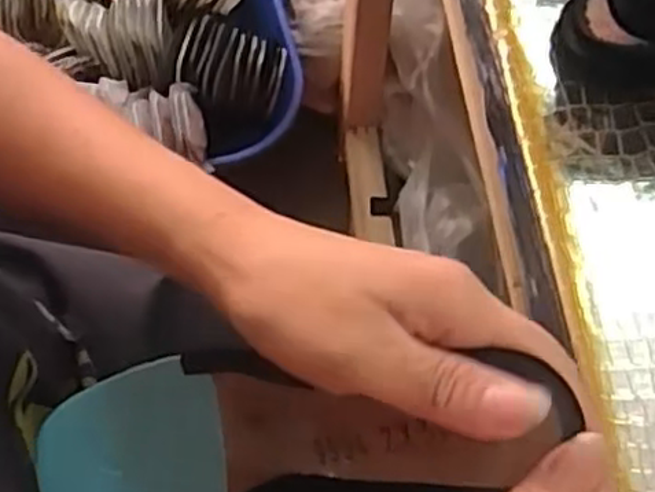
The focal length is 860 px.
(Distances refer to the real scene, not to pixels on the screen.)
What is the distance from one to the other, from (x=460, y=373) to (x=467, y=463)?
3.8 centimetres

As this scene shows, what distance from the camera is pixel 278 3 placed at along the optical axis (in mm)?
1129

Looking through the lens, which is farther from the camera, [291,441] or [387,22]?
[387,22]

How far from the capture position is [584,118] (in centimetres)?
39.0

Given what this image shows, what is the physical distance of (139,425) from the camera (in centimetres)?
36.4

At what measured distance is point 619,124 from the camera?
39.4 cm

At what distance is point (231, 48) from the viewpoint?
102.4 cm

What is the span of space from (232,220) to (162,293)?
181 millimetres

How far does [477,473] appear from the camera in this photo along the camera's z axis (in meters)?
0.292

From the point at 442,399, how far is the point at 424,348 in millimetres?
18

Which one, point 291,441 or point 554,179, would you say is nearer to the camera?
point 291,441

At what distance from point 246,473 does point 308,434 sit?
1.54 inches

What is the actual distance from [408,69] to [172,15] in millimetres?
304

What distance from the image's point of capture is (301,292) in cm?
27.9

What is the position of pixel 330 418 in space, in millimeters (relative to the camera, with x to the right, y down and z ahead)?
(1, 64, 322)

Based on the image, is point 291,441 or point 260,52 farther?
point 260,52

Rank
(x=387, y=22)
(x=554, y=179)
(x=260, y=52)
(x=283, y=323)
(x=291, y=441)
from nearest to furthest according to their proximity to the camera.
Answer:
1. (x=283, y=323)
2. (x=291, y=441)
3. (x=554, y=179)
4. (x=387, y=22)
5. (x=260, y=52)

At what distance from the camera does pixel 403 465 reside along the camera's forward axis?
30.2 cm

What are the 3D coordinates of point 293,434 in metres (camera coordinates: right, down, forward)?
(-0.014, 0.074, 0.336)

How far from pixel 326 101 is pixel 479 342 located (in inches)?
34.02

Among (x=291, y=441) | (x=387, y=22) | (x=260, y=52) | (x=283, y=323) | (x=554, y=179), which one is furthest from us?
(x=260, y=52)

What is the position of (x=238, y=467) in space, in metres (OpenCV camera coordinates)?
(-0.037, 0.091, 0.354)

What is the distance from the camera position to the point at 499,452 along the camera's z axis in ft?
0.948
